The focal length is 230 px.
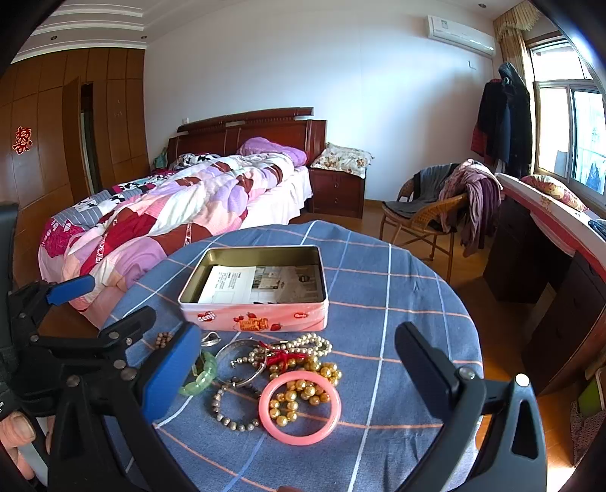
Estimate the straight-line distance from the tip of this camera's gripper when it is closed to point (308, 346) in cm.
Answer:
15.2

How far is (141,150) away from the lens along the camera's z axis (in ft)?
8.67

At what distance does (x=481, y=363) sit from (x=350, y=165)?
197.2cm

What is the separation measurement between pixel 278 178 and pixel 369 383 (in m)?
1.47

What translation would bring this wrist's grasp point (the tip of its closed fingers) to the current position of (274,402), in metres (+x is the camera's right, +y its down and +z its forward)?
(-0.022, 0.106, 0.068)

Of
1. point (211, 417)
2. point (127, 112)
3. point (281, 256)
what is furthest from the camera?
point (127, 112)

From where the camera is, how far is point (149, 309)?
14.0cm

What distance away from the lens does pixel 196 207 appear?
871mm

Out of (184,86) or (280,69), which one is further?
(184,86)

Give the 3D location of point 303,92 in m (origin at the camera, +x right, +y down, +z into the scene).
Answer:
(0.082, -1.715, 1.953)

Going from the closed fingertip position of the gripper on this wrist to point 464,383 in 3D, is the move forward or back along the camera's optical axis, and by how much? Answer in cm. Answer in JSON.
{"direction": "back", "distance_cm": 7.2}

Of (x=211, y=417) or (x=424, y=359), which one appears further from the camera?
(x=211, y=417)

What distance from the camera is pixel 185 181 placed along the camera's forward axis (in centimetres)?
118.2

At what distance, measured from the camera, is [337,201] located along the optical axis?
2119 millimetres

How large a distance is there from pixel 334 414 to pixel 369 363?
82 mm

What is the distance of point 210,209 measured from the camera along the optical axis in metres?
0.84

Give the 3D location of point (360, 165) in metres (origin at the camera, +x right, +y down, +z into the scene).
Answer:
(0.580, -0.825, 1.898)

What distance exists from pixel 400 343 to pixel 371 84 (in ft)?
8.19

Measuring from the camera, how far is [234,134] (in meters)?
2.22

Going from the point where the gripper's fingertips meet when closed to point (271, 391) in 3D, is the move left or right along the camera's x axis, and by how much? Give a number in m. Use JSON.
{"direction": "left", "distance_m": 0.024}

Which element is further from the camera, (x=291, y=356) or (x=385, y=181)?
(x=385, y=181)

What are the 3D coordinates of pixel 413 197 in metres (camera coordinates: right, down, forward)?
(0.762, -0.394, 1.336)

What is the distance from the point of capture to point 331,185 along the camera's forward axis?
204.9cm

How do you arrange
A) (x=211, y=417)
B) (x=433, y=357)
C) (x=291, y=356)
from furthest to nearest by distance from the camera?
(x=291, y=356) > (x=211, y=417) > (x=433, y=357)

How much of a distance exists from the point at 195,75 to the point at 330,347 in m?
3.27

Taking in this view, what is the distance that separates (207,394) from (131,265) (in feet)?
1.73

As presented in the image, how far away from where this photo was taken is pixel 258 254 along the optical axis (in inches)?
15.93
